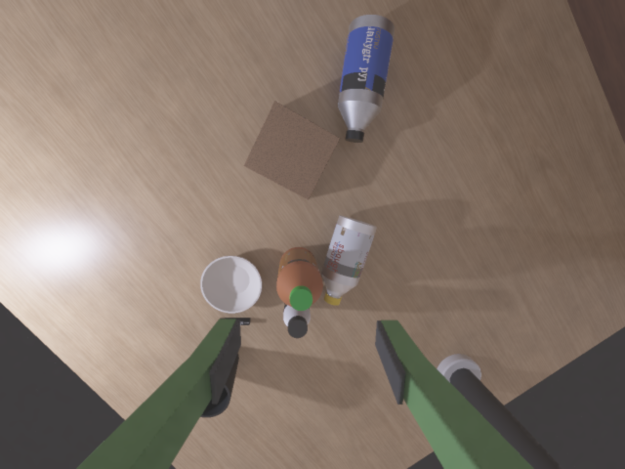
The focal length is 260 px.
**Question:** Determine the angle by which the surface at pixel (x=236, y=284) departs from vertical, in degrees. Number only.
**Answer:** 90

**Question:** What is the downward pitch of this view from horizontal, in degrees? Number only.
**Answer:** 79

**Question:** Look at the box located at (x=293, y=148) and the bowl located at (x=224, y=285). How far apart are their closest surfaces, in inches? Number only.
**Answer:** 5.6

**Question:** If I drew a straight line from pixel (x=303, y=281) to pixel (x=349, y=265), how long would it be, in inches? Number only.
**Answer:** 4.1

